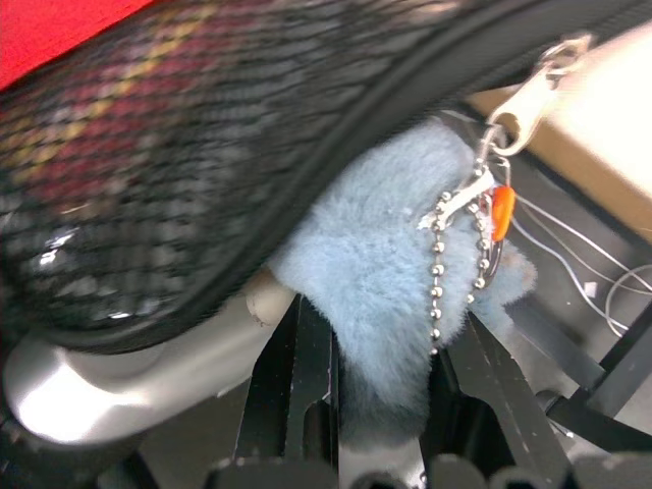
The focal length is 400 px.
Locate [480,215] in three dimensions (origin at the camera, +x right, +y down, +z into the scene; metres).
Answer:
(0.029, -0.005, 0.073)

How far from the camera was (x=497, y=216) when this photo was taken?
0.255 feet

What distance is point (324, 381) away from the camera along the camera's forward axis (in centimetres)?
6.3

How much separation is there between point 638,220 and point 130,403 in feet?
0.810

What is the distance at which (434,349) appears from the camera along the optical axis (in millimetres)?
67

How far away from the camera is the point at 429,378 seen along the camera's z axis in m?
0.069

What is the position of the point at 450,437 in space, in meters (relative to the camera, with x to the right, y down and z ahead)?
(0.021, 0.031, 0.065)

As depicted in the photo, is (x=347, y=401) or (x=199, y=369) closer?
(x=347, y=401)

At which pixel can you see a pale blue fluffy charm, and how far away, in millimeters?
(387, 285), 68 millimeters

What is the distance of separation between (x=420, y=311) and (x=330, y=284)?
16mm

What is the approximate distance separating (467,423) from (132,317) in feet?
0.230

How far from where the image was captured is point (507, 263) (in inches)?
3.47

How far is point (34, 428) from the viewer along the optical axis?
0.206 meters

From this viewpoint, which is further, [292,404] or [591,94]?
[591,94]

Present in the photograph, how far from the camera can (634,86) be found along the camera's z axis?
100 millimetres

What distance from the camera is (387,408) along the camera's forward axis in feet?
0.228

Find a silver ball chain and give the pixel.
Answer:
(438, 268)

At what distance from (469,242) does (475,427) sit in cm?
3.1

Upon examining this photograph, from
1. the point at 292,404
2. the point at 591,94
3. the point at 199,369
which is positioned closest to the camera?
the point at 292,404
